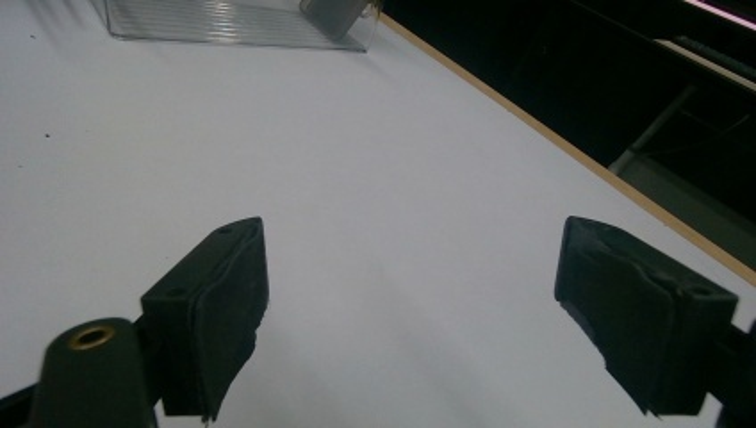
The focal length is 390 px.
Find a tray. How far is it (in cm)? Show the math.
Pixel: (221, 24)
Edges: (106, 25), (373, 25)
Span in pixels = 373 - 106 = 267 px
Actual span ≈ 25.5 cm
Depth = focal length * actual span / span in pixels = 390 * 25.5 / 267 = 37.2 cm
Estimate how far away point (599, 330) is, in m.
0.08
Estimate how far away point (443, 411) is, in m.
0.16
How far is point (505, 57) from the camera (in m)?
1.47
